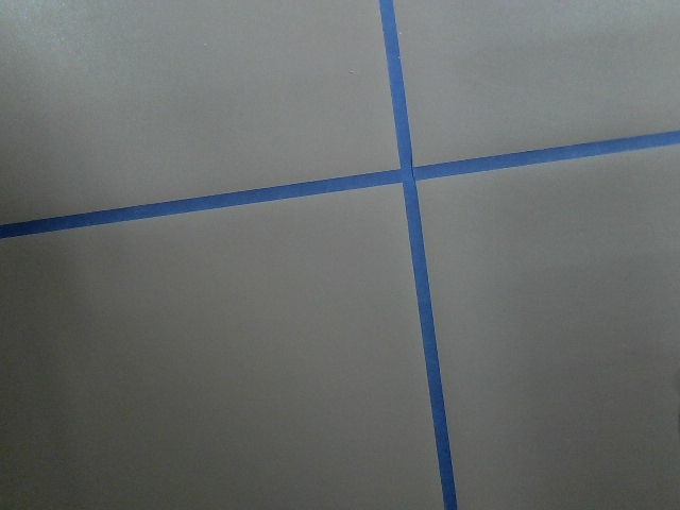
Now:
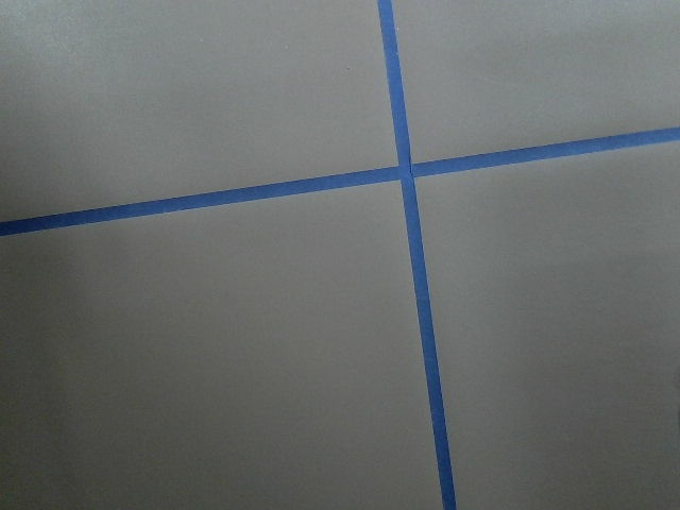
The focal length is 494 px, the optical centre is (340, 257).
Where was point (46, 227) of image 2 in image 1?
[50, 229]
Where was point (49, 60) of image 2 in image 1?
[54, 63]
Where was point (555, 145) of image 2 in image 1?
[555, 148]
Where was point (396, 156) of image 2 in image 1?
[398, 159]
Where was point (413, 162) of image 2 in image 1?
[415, 165]
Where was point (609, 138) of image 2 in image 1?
[609, 142]
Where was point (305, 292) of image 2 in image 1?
[307, 294]
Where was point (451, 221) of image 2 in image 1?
[452, 224]
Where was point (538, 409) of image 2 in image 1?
[538, 411]
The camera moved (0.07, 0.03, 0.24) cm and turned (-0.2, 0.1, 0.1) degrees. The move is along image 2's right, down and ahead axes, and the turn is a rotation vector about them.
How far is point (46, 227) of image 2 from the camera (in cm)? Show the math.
In image 1: (50, 229)
Lens distortion: small
Corrected for the turn = (50, 229) rotated by (0.2, -0.1, -0.1) degrees = (49, 228)
Shift in x = 49 - 46 = 3 px, too small to triangulate
Depth by eye: about 36.6 cm
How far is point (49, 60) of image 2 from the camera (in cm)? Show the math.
In image 1: (54, 63)
Lens distortion: small
Corrected for the turn = (54, 63) rotated by (0.2, -0.1, -0.1) degrees = (52, 61)
Shift in x = 52 - 49 = 3 px, too small to triangulate
Depth by eye: about 35.9 cm
